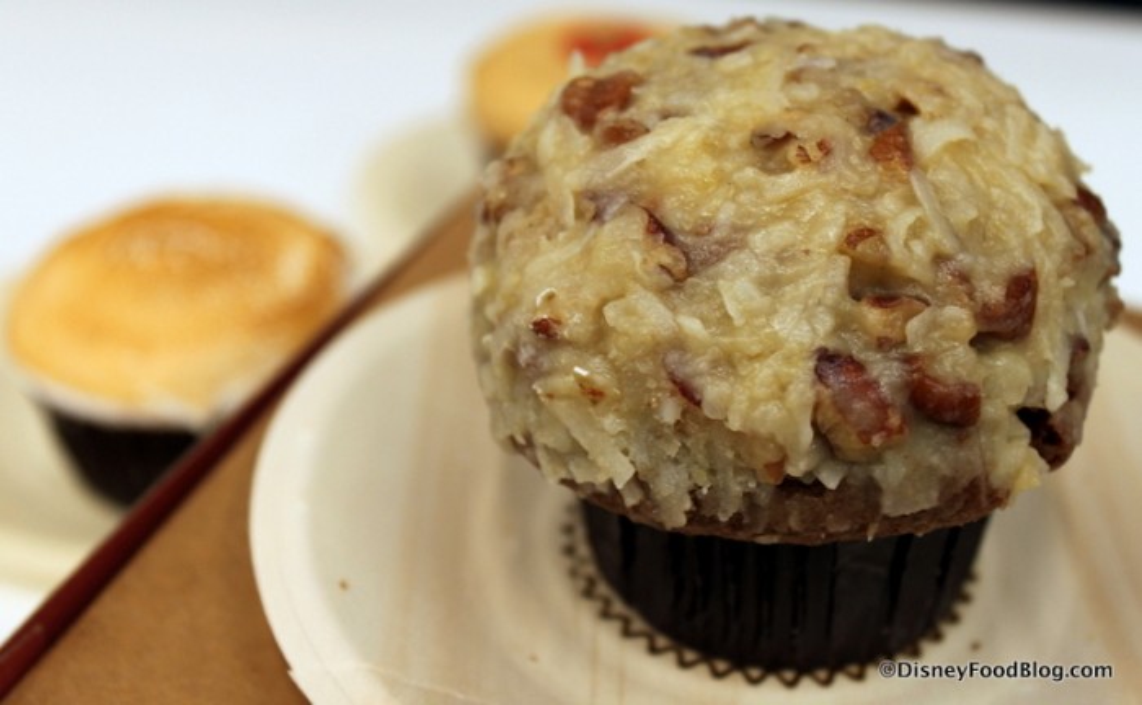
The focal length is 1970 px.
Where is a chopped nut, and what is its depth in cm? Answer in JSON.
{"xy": [854, 408], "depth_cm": 26.5}
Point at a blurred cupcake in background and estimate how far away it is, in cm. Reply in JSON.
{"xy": [540, 66], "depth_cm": 53.9}
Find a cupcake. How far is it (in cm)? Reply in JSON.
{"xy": [788, 328], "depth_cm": 26.7}
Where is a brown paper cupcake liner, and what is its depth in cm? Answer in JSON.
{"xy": [770, 596], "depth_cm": 30.4}
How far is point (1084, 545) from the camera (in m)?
0.326
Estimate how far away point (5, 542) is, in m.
0.410
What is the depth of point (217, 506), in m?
0.333
